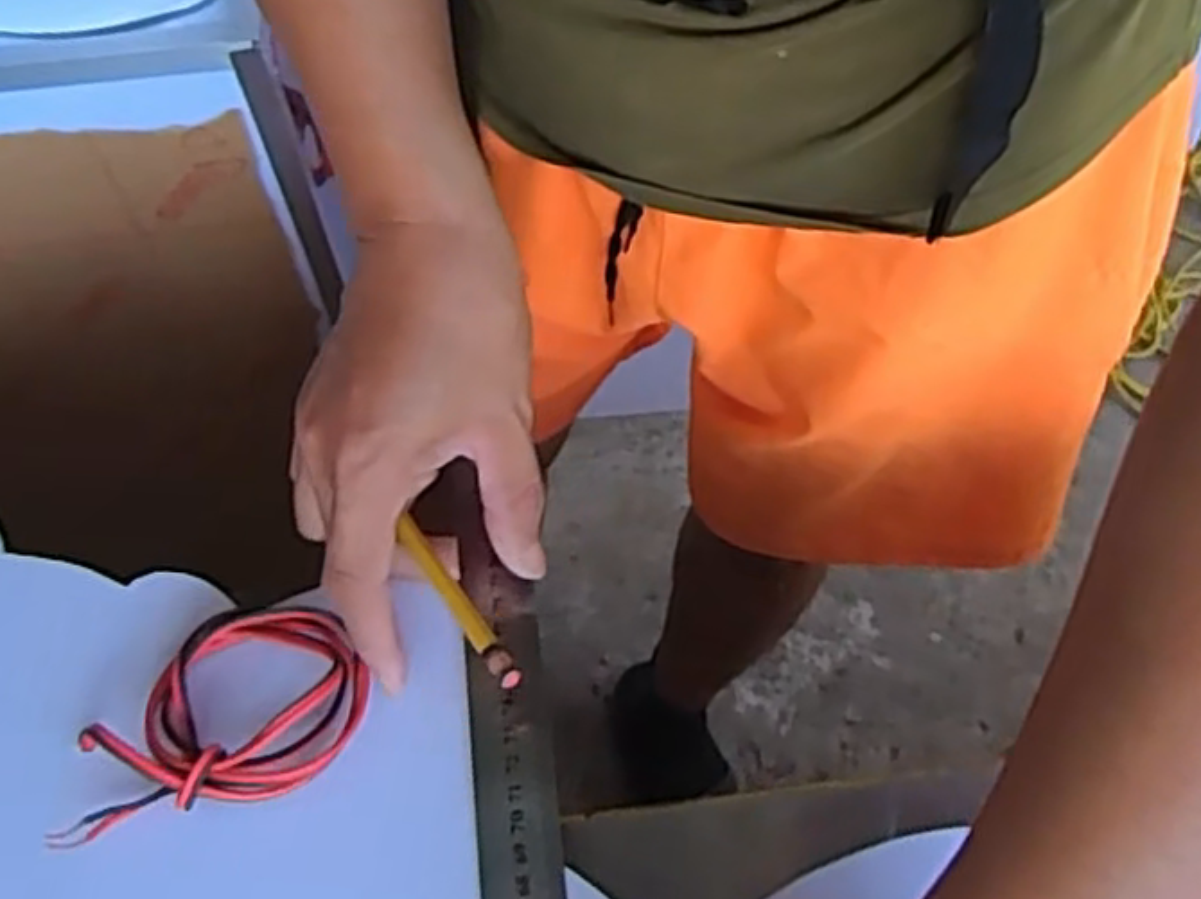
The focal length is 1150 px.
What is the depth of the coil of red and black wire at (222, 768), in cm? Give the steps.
Edge pixels: (50, 847), (343, 628)
Physical span ~ 13.0 cm
Span in pixels = sqrt((343 - 50)**2 + (847 - 628)**2) = 366 px
Depth = focal length * physical span / span in pixels = 1150 * 13.0 / 366 = 40.8 cm
